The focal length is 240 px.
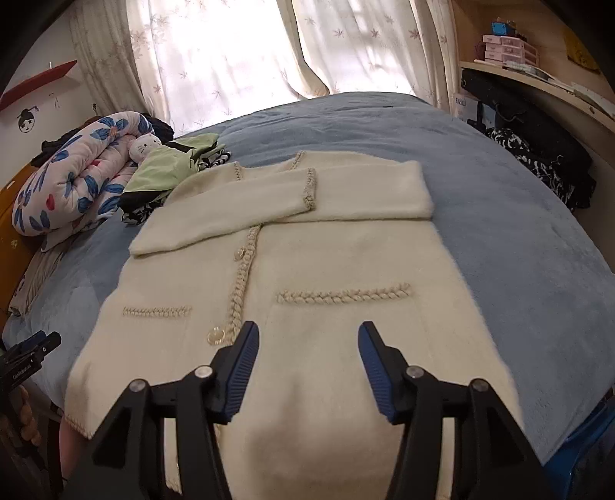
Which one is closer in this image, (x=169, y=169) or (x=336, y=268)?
(x=336, y=268)

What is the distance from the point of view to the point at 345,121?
0.66 m

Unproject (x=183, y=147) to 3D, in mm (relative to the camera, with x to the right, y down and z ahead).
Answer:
(-399, -378, 612)

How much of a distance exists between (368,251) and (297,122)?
0.67 metres

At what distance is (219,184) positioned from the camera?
0.50 m

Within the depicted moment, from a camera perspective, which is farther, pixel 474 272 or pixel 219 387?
pixel 474 272

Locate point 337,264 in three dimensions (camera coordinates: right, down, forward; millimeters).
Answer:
(34, -1, 274)

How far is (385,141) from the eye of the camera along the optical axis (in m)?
0.53

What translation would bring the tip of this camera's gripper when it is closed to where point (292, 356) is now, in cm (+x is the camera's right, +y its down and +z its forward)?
(-1.5, 4.4, 6.9)

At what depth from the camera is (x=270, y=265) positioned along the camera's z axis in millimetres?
292

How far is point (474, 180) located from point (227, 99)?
131.5 cm

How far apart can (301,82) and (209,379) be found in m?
1.38

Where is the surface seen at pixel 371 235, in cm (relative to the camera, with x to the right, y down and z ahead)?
(8.2, -4.0, 30.1)

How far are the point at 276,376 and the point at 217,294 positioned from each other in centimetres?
13.2

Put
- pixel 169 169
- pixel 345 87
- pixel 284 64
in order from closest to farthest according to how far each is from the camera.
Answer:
pixel 169 169
pixel 284 64
pixel 345 87

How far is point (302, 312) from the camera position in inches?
9.13

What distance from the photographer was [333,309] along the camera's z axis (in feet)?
0.75

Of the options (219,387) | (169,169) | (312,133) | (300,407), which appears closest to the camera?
(219,387)

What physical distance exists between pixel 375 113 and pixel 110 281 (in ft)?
3.04

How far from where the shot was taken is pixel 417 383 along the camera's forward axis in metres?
0.07

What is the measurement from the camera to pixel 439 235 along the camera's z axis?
0.922 feet

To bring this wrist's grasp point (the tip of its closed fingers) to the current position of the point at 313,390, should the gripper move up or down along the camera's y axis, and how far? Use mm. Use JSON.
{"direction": "down", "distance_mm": 63}

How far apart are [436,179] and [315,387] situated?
411mm

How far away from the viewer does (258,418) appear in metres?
0.16

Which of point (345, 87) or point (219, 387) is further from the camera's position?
point (345, 87)

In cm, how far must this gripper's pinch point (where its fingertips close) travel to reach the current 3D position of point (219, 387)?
6.8

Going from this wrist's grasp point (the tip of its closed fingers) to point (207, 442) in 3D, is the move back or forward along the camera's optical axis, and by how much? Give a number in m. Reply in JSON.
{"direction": "back", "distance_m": 0.085}
